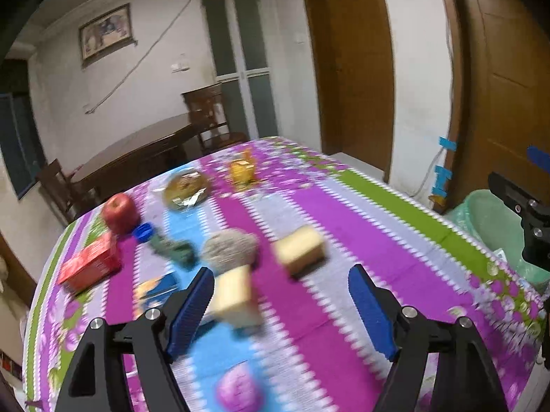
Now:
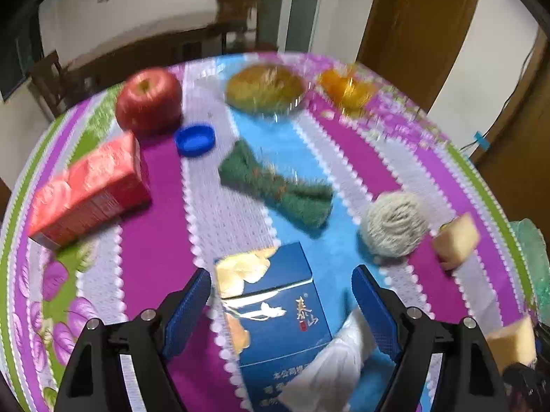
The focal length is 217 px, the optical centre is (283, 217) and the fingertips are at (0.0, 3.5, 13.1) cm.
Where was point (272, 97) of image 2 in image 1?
[184, 196]
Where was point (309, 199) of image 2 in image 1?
[179, 250]
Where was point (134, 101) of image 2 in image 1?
[110, 214]
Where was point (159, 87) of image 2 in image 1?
[121, 205]
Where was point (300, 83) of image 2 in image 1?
[205, 180]
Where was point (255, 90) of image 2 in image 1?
[175, 194]
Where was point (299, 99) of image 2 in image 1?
[199, 193]
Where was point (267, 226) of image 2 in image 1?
[167, 268]
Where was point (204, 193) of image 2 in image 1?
[146, 258]
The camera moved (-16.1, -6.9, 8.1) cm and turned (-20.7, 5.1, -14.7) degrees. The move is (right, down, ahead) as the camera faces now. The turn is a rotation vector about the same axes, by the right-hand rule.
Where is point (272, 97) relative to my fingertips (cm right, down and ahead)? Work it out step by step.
In image 1: (184, 196)
Lens distortion: too large to triangulate
Depth by eye ≈ 21.4 cm
Right of the camera ≈ -1.2 cm
Down from the camera ≈ -13.3 cm
From the fingertips = (right, down, depth) - fingertips = (-1.2, -13.3, 21.4) - (0.0, 3.5, 13.1) = (-1.2, -16.8, 8.3) cm
Between the fingers? no
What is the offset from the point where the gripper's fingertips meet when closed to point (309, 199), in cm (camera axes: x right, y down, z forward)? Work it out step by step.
In image 1: (179, 250)
Lens distortion: too large to triangulate
Depth by eye ≈ 14.4 cm
Right of the camera = (x - centre x) × depth / focal length = (309 - 283) × 14.4 / 217 = 1.7 cm
Down from the camera = (y - centre y) × depth / focal length = (199 - 217) × 14.4 / 217 = -1.2 cm
From the fingertips = (right, down, depth) - fingertips = (1.7, -1.2, 14.4) - (0.0, 3.5, 13.1) = (1.7, -4.7, 1.3) cm
Between the fingers? no
